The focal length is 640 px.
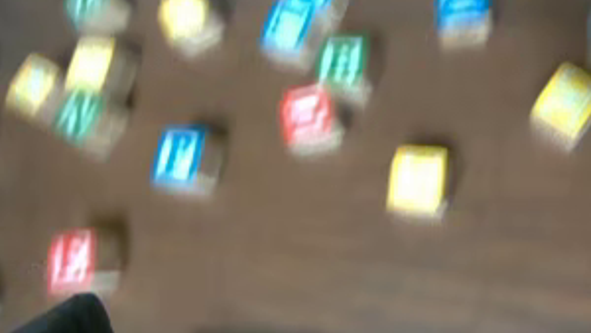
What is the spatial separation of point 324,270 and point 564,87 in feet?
0.600

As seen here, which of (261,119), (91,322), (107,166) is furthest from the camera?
(107,166)

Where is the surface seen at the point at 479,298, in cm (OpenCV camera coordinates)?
(10.7, 7.7, 36.6)

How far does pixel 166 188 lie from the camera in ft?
1.509

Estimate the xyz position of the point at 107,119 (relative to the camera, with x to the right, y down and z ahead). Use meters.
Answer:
(-0.126, -0.034, 0.469)

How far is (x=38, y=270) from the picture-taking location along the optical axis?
1.570 ft

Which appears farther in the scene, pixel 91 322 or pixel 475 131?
pixel 475 131

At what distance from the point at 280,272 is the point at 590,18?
25.6 centimetres

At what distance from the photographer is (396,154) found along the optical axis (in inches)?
14.76

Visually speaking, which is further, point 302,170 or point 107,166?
point 107,166

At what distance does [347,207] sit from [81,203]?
0.628 feet

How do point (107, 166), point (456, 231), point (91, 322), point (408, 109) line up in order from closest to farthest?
point (91, 322), point (456, 231), point (408, 109), point (107, 166)

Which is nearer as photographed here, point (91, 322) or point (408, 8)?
point (91, 322)

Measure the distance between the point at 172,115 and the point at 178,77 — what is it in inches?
1.13

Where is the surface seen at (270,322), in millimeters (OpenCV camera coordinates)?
(-12, 94, 409)

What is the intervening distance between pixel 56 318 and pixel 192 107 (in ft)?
1.263

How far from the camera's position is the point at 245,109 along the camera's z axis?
455mm

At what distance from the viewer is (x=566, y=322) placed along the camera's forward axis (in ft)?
1.135

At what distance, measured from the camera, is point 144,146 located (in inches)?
18.73

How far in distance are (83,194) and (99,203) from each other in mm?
16

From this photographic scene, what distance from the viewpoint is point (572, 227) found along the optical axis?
0.356 m

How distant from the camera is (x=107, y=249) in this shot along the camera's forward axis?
1.455 ft

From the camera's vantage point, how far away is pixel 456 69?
407mm
